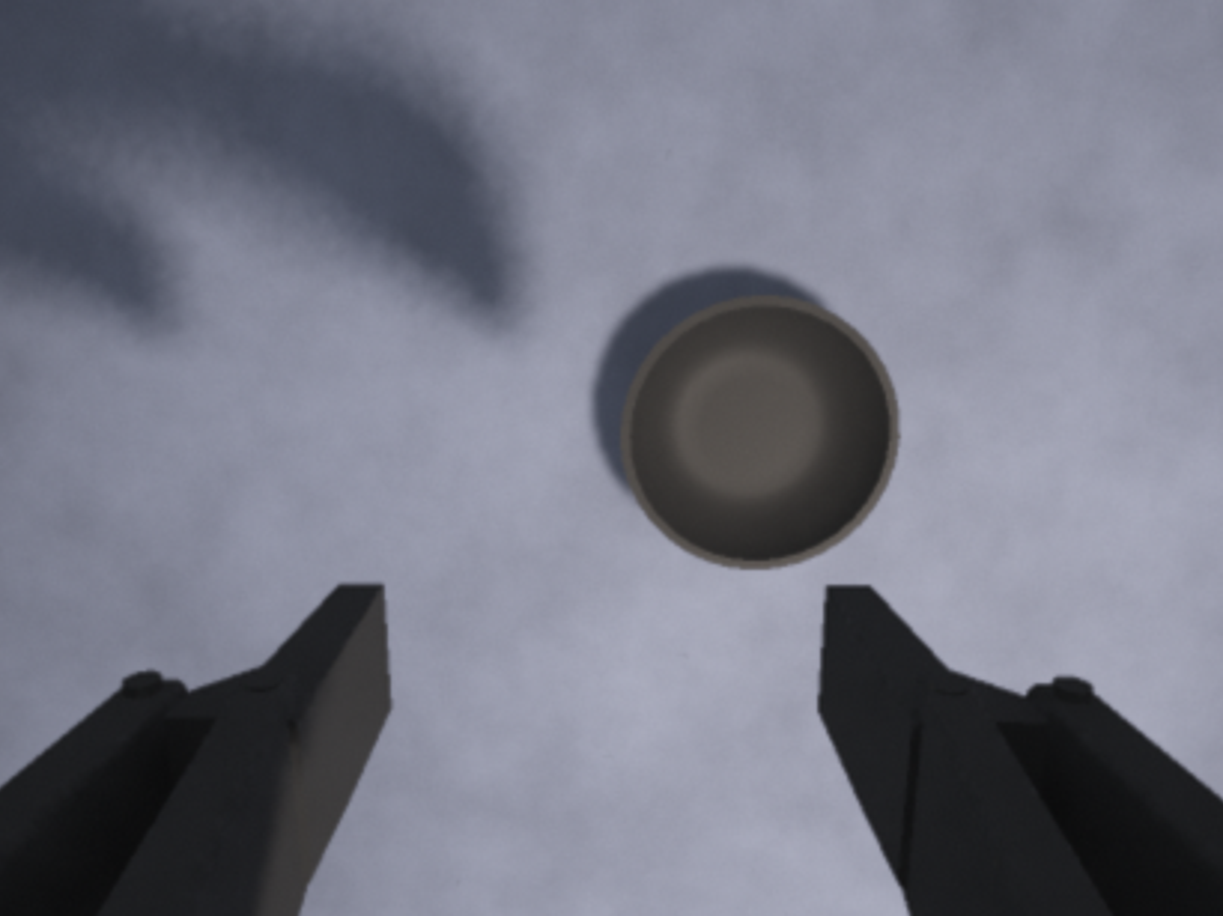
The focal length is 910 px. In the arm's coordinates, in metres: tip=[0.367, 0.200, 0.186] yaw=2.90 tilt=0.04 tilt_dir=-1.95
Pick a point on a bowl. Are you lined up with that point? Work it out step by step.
Bowl: at (759, 434)
Where the gripper would land: (602, 464)
Error right in the picture ≈ 0.051 m
Error up in the picture ≈ 0.011 m
Picture right, in the arm's axes = (cos(yaw), sin(yaw)) = (cos(2.90), sin(2.90)) = (-0.971, 0.239)
Picture up, in the arm's axes = (-sin(yaw), cos(yaw)) = (-0.239, -0.971)
Move = error right * picture right + error up * picture up = 0.051 * (-0.971, 0.239) + 0.011 * (-0.239, -0.971) = (-0.052, 0.002) m
Goal = tip + move = (0.367, 0.200) + (-0.052, 0.002) = (0.315, 0.202) m
Length of the move = sqrt((-0.052)^2 + 0.002^2) = 0.052 m
Lined up (within 0.02 m)? 0.052 >= 0.02, so no
